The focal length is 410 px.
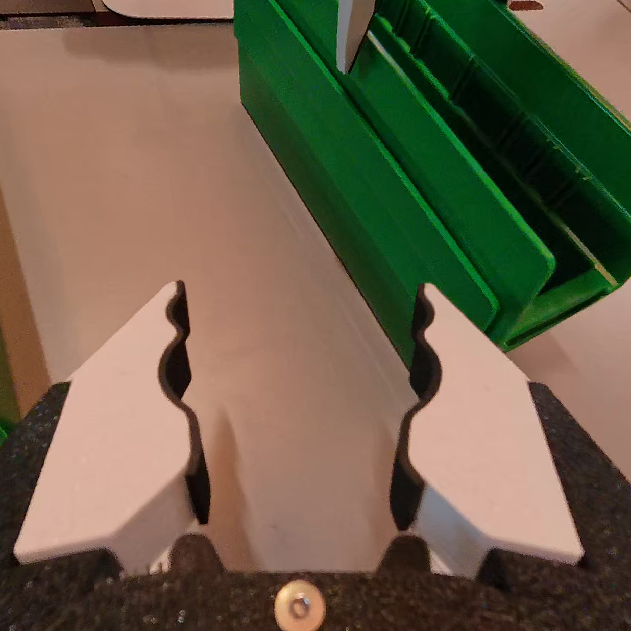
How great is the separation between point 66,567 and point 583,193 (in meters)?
0.257

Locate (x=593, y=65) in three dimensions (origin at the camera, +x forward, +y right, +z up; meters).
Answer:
(0.512, 0.329, 0.297)

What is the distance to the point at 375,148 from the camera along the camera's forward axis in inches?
8.07

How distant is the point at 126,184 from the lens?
285mm

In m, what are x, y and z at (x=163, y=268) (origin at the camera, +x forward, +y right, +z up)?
(0.262, -0.100, 0.029)

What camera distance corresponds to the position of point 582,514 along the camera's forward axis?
6.5 centimetres

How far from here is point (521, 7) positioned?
54.0 cm

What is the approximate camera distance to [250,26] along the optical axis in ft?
0.897

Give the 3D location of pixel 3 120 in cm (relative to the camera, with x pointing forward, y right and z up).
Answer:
(28.6, -22.2, 13.6)

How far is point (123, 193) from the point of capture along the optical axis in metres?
0.281

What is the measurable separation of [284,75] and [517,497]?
26.6 centimetres

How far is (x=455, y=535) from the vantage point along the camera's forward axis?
0.065 meters

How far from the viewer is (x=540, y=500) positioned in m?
0.067

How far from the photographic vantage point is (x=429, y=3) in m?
0.259
